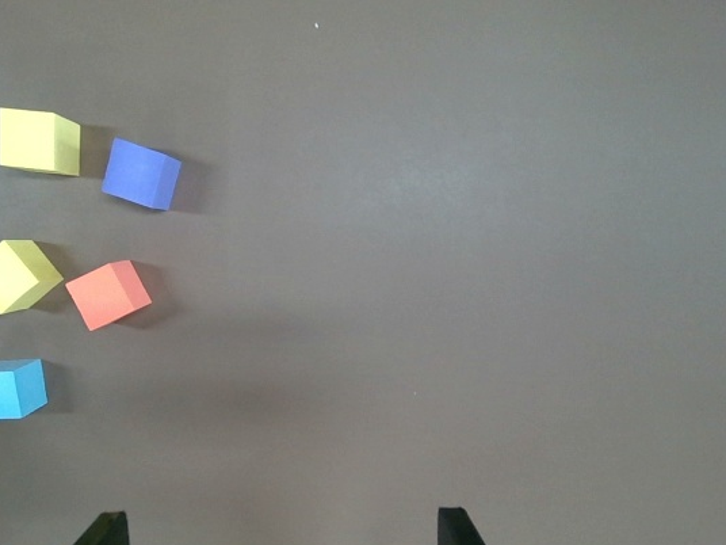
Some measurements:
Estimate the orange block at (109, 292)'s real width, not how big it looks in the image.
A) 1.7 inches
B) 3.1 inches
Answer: B)
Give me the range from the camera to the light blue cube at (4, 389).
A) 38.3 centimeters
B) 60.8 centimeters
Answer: B)
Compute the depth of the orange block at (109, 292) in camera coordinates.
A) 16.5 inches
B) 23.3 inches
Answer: B)
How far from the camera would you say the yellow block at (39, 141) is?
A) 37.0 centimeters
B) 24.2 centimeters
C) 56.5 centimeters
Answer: C)
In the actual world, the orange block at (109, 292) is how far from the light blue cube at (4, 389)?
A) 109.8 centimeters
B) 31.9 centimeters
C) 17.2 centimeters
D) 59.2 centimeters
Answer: C)
